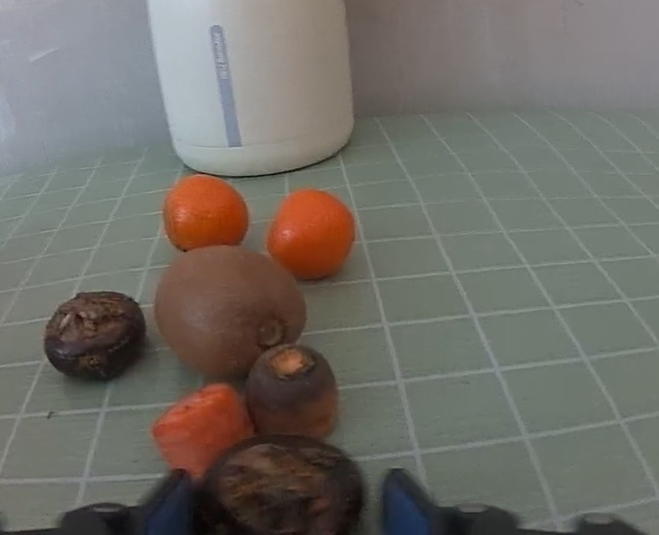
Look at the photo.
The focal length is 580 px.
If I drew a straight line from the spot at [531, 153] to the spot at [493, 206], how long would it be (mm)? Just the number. 88
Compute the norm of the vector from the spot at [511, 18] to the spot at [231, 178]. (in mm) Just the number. 273
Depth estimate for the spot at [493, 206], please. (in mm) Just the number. 315
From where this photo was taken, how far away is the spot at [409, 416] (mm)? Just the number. 189
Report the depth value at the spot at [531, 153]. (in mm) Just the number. 376
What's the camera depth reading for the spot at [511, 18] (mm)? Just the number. 442
